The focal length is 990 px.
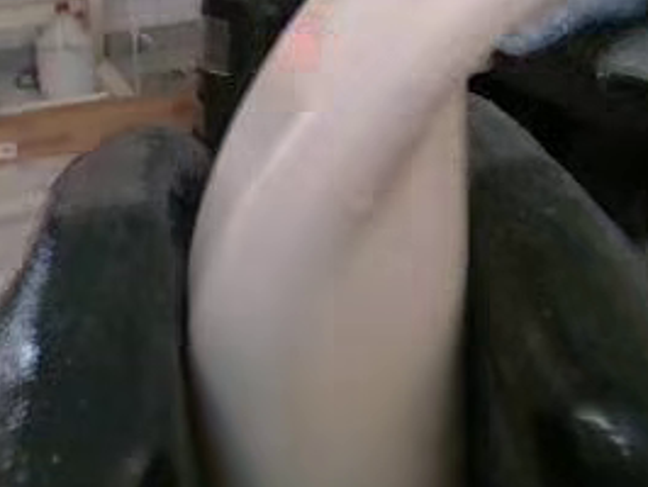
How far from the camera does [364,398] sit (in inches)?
2.65

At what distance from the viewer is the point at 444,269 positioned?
0.067 m

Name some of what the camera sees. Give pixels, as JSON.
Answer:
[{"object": "dustpan handle", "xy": [422, 30]}]

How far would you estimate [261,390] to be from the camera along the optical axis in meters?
0.067

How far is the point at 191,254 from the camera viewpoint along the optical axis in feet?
0.228

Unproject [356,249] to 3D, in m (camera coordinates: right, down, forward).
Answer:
(0.002, 0.000, 0.062)

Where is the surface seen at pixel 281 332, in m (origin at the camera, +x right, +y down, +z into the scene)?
(-0.003, 0.006, 0.064)

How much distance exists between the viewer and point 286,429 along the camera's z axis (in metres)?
0.068

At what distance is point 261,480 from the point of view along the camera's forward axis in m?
0.069

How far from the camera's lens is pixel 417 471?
0.071 meters

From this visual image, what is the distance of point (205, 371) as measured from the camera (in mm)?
68
